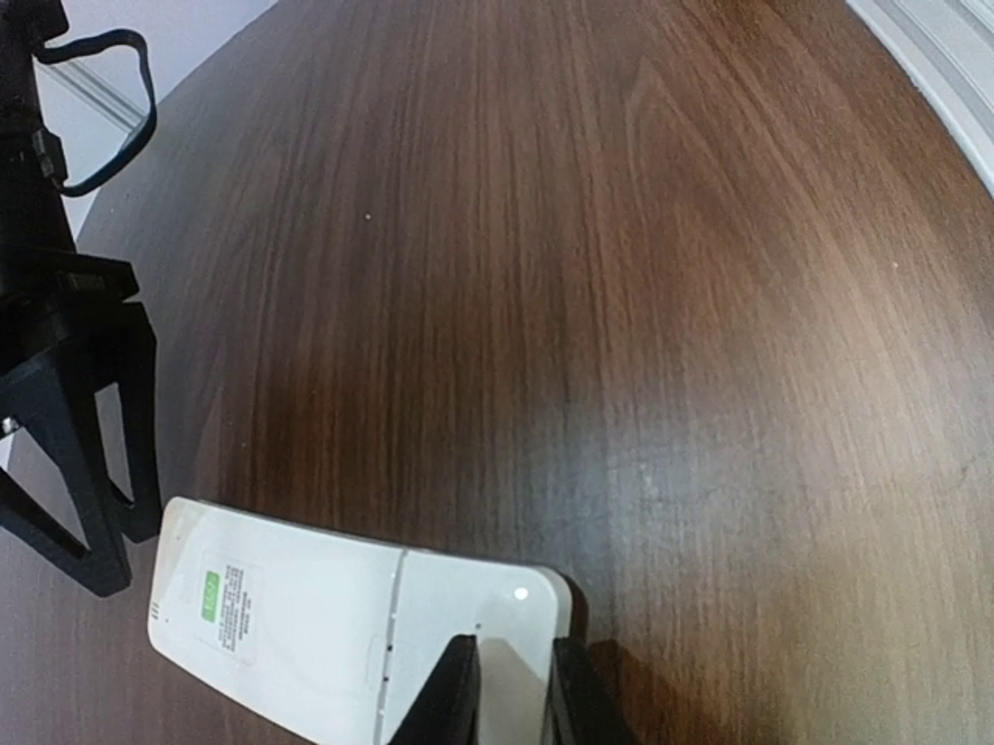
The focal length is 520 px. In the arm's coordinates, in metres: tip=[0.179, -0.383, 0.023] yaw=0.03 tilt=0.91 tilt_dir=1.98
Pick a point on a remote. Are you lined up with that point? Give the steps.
Remote: at (295, 610)
Spot straight below the gripper: (516, 658)
Offset right in the picture ≈ -0.059 m
Offset up in the picture ≈ 0.006 m
Picture right, in the arm's axes = (cos(yaw), sin(yaw)) = (cos(0.03), sin(0.03)) = (1.000, 0.030)
Picture up, in the arm's axes = (-sin(yaw), cos(yaw)) = (-0.030, 1.000)
Move = offset right · picture right + offset up · picture up = -0.059 · (1.000, 0.030) + 0.006 · (-0.030, 1.000) = (-0.059, 0.004) m
Goal = tip + move = (0.179, -0.383) + (-0.059, 0.004) = (0.120, -0.379) m
Distance to move = √((-0.059)² + 0.004²) = 0.059 m
Lined up (within 0.02 m)? 0.059 ≥ 0.02, so no
